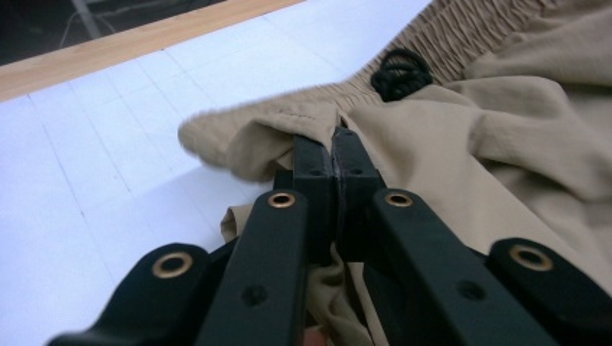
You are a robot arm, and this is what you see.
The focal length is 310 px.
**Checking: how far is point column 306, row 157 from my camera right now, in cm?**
~10.2 cm

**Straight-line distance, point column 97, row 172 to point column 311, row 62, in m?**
~0.208 m

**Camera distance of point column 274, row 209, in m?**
~0.076 m

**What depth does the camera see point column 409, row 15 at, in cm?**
~38.0 cm

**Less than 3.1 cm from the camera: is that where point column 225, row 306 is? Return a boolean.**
false

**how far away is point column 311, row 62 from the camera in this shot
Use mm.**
~310 mm

